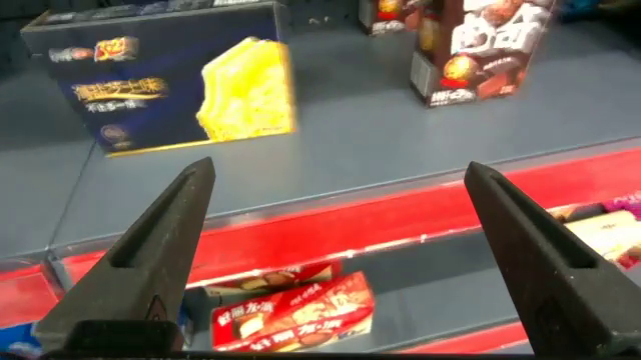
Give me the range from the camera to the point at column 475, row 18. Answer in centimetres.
The point at column 475, row 18 sits about 24 centimetres away.
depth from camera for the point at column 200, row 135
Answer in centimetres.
The point at column 200, row 135 sits about 27 centimetres away.
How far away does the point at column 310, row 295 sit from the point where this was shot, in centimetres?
Its depth is about 49 centimetres.
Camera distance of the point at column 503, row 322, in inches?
It's about 22 inches away.
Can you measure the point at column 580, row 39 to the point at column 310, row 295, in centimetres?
My estimate is 47 centimetres.
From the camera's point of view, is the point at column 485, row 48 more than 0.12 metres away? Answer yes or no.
Yes
